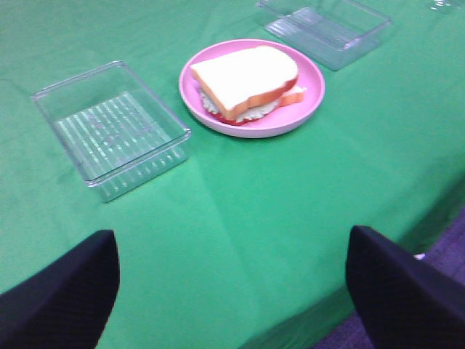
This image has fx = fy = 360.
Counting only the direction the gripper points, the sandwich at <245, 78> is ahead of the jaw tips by 40.4 centimetres.
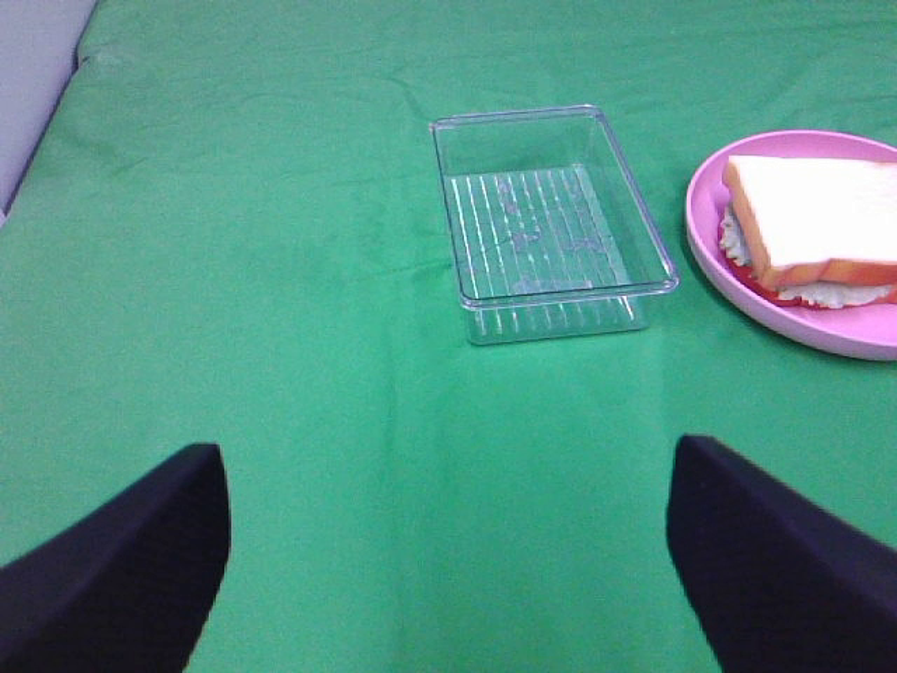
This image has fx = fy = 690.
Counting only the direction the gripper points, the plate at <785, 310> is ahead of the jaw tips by 31.8 centimetres.
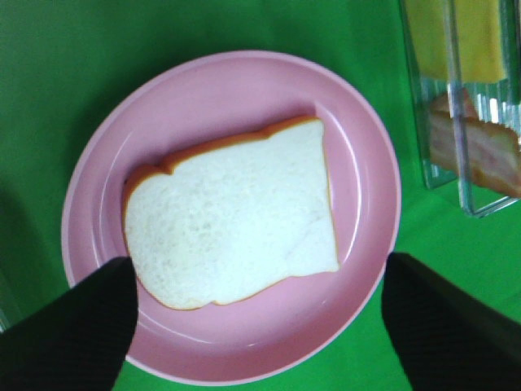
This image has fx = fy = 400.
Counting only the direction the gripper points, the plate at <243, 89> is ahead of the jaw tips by 14.0 centimetres.
